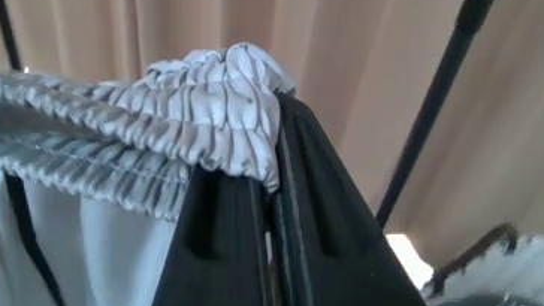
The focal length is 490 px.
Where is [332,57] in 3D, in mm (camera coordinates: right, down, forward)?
(113, -181, 931)

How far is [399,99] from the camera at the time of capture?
948mm

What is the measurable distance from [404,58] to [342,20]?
0.13 meters

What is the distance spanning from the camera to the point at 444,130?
0.97 metres

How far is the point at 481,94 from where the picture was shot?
0.90 m

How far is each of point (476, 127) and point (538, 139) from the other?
0.351ft

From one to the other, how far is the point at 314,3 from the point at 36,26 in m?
0.71

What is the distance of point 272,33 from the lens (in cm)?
93.2

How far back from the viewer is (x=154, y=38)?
103.6cm

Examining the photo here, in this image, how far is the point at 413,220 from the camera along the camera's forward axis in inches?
46.56

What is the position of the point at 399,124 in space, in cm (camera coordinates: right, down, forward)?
(25.0, -5.7, 99.2)

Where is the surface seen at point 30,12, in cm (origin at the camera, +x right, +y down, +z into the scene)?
(-57.6, -33.6, 110.1)

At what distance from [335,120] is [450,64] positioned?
484mm

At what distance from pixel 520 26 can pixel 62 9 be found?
36.02 inches

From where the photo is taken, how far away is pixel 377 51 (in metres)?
0.88

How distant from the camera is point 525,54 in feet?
2.70

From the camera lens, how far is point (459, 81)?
2.899 ft

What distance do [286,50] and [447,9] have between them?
0.30 meters
